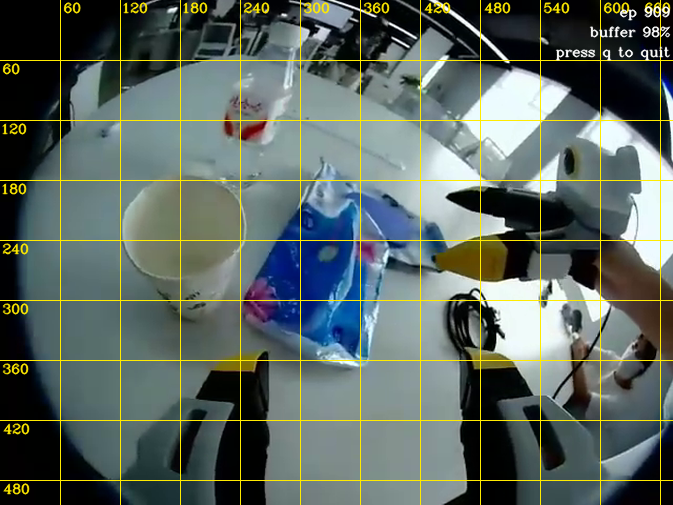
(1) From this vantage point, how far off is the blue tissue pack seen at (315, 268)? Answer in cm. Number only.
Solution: 18
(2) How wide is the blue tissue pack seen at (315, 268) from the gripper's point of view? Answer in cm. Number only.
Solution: 11
